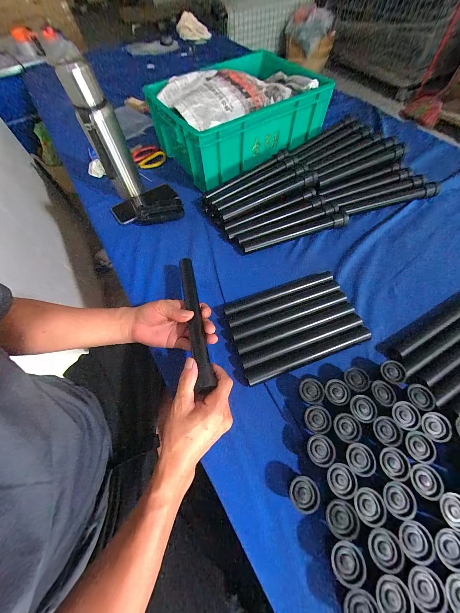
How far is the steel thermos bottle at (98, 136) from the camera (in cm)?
50.4
